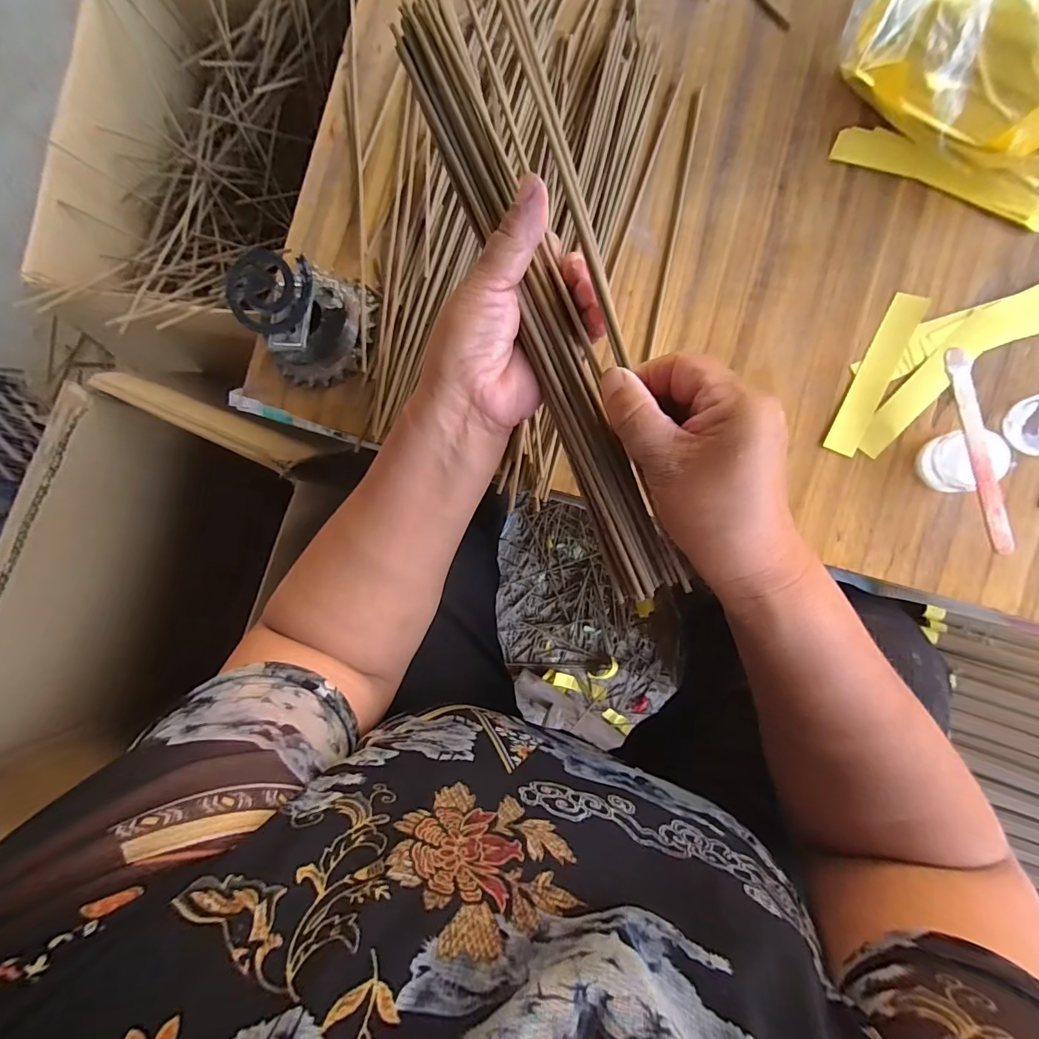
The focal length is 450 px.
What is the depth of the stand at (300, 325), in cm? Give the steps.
Edge pixels: (225, 279), (363, 355)
True size ≈ 11.6 cm
Size in the image = sqrt((363 - 225)^2 + (355 - 279)^2) = 158 px
Depth = focal length * true size / size in the image = 450 * 11.6 / 158 = 33.0 cm
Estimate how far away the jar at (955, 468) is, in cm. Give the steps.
Edge pixels: (914, 463), (1013, 463)
True size ≈ 6.0 cm
Size in the image = 1013 - 914 = 99 px
Depth = focal length * true size / size in the image = 450 * 6.0 / 99 = 27.3 cm
